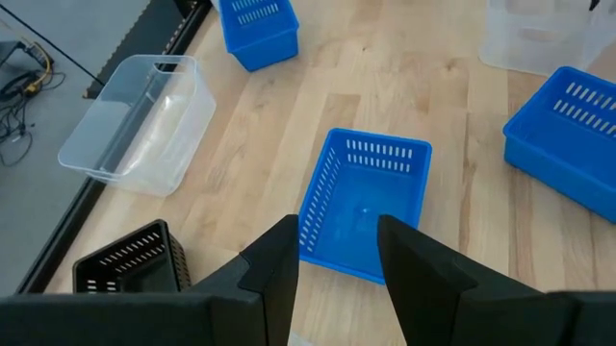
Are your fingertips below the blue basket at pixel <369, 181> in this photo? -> yes
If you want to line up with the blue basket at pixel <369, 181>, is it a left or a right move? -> right
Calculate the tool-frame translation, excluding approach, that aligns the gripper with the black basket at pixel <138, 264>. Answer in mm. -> 220 mm left and 174 mm down
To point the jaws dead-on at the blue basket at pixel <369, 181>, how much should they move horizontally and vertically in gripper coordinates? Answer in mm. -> 59 mm right and 78 mm down
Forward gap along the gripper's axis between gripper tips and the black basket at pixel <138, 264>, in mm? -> 219 mm
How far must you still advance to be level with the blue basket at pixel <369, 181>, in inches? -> 10.0 in
